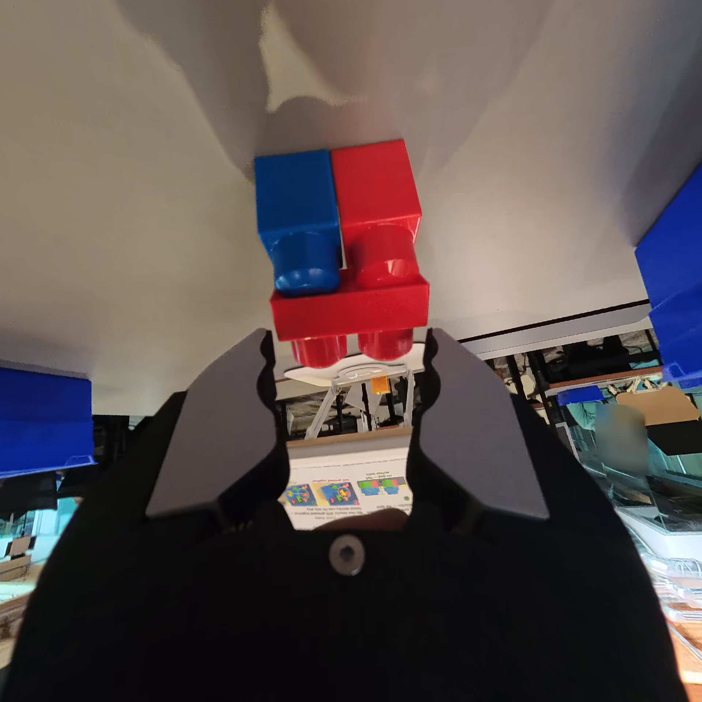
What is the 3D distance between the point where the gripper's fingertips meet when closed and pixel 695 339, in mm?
204

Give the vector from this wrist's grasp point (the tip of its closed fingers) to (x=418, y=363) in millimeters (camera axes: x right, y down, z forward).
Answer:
(116, 30, 358)

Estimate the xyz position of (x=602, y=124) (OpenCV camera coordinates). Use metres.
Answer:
(0.109, -0.098, 0.127)

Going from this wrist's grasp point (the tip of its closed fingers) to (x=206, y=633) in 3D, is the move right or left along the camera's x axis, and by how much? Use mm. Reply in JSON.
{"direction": "left", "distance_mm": 20}

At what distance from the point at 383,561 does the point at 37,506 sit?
110.57 inches

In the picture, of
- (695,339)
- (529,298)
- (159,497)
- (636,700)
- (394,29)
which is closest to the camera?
(636,700)

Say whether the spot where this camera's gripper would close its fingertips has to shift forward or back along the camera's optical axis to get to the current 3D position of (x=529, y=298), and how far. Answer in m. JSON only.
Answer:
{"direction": "forward", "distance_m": 0.160}

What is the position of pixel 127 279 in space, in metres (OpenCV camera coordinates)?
(-0.143, -0.046, 0.189)

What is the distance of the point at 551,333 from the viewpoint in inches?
17.36

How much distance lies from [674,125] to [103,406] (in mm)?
743

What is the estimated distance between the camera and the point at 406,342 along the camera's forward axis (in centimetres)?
13.4

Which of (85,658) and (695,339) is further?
(695,339)

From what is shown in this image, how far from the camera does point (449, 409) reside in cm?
8.3

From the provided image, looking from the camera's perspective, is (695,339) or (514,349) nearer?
(695,339)

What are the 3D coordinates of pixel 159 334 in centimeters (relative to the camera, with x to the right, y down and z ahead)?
(-17.7, -1.5, 27.3)

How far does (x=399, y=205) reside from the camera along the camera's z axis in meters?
0.11

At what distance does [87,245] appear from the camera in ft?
0.51

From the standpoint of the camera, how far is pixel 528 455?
0.231 feet

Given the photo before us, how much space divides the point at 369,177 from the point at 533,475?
0.12 metres

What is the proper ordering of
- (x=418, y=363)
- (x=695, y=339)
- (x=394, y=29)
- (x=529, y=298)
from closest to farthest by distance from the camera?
1. (x=394, y=29)
2. (x=695, y=339)
3. (x=529, y=298)
4. (x=418, y=363)

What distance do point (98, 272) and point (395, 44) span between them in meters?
0.20

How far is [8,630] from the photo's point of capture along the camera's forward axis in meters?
4.41

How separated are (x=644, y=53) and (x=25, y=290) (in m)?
0.33

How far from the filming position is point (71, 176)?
12.0cm

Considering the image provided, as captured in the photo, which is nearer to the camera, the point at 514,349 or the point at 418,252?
the point at 418,252

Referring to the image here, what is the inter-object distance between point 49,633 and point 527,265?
0.29m

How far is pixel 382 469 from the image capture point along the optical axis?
0.37m
